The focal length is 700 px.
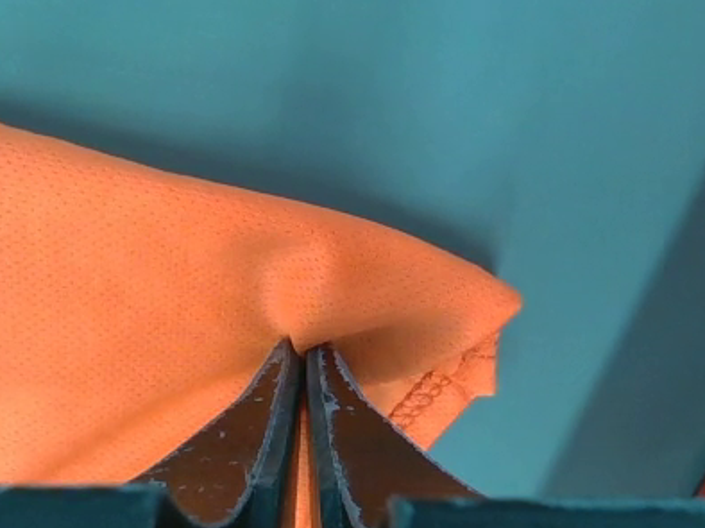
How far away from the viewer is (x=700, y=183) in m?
0.149

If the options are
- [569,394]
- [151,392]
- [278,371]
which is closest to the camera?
[278,371]

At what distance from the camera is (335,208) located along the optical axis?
14.3 cm

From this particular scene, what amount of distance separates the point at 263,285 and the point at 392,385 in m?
0.037

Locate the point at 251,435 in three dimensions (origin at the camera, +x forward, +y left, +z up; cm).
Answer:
(9.2, 1.3, -2.3)

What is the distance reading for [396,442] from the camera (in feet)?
0.298

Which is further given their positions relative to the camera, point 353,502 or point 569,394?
point 569,394

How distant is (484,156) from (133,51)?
71mm

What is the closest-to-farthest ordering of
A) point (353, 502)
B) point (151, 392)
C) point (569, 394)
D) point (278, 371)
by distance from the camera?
point (353, 502) < point (278, 371) < point (151, 392) < point (569, 394)

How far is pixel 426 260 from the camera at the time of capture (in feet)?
0.449

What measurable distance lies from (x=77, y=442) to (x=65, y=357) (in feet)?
0.067

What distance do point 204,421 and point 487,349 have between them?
0.203 feet

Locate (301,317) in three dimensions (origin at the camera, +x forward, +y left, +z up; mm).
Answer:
(136, 10, -10)

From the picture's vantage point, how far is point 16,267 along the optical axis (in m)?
0.129

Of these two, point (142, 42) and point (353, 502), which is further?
point (142, 42)

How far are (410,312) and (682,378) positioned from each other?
71 mm

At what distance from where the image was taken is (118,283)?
133 millimetres

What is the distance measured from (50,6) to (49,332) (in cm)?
6.1

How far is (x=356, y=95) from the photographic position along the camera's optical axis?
0.445 ft

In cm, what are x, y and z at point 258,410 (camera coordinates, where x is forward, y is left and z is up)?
(10.1, 1.4, -2.1)

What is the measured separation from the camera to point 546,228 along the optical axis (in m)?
0.149

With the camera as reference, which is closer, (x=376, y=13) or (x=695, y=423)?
(x=376, y=13)

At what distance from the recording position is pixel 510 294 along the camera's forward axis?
0.478 feet
